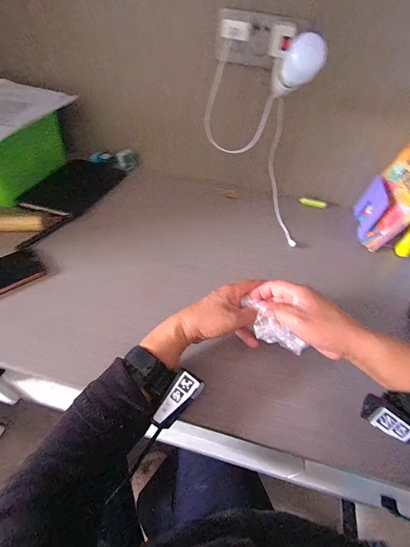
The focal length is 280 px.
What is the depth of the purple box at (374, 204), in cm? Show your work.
Edges: (380, 175), (360, 241)
Physical size ≈ 15.6 cm
Apparent size = √((380 − 360)² + (241 − 175)²) = 69 px
Depth = focal length × physical size ÷ apparent size = 280 × 15.6 ÷ 69 = 63.3 cm
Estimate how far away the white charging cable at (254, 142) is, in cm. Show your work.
Edges: (220, 60), (294, 247)
Physical size ≈ 42.3 cm
Apparent size = √((294 − 220)² + (247 − 60)²) = 201 px
Depth = focal length × physical size ÷ apparent size = 280 × 42.3 ÷ 201 = 58.9 cm
